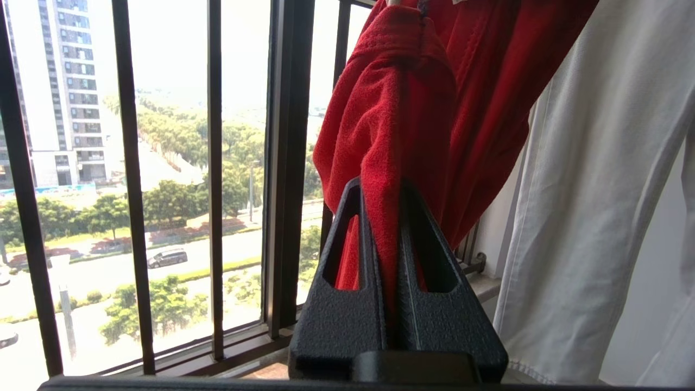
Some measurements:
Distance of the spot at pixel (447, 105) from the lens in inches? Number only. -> 4.7
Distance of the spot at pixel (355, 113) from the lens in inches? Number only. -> 5.0
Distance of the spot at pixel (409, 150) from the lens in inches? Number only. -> 4.6
